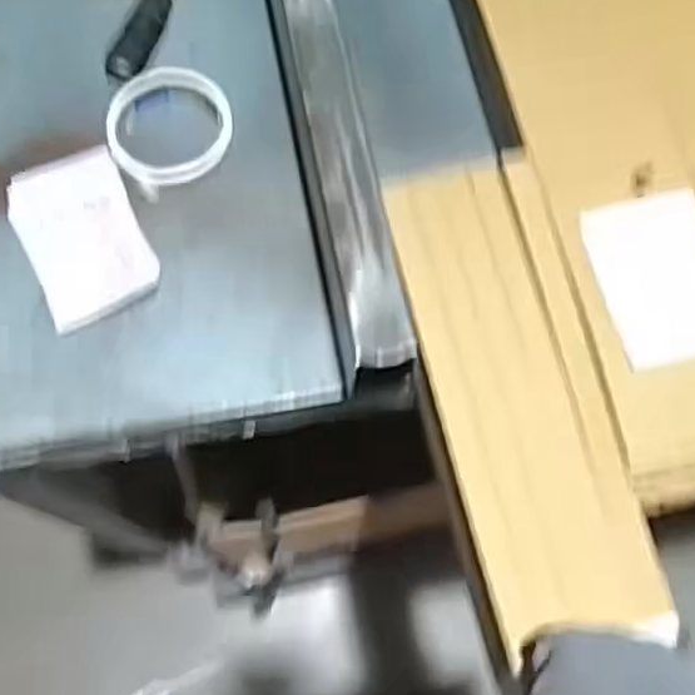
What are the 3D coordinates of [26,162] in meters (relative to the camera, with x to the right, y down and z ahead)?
(-0.243, -0.140, 0.604)

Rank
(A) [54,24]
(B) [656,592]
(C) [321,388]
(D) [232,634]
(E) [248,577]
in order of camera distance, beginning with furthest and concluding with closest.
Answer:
(D) [232,634] > (E) [248,577] > (A) [54,24] > (C) [321,388] > (B) [656,592]

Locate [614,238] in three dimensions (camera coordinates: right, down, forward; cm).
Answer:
(17.1, -7.0, 54.4)

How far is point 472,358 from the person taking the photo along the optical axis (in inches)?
20.23

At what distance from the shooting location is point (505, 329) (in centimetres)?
52.1

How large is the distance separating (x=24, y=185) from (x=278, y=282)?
20.7 cm

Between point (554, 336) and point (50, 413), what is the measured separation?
1.114 ft

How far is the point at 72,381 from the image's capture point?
56.1 centimetres

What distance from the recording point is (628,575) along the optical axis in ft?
1.58

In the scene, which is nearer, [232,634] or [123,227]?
[123,227]

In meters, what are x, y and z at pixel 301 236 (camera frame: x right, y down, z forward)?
(-0.035, -0.081, 0.595)

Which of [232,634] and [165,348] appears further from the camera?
[232,634]

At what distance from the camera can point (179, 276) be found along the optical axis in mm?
585

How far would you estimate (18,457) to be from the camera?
0.56 meters

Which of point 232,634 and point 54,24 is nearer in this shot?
point 54,24

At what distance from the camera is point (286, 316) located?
1.906 ft

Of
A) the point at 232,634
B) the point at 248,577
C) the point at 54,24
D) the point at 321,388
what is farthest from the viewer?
the point at 232,634

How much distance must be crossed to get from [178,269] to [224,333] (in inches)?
2.30

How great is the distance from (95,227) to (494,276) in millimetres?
287

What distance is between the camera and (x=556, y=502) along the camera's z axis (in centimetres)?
49.1

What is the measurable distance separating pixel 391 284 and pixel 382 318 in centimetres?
2.4

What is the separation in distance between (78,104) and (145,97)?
0.05 m

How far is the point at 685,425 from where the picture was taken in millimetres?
520
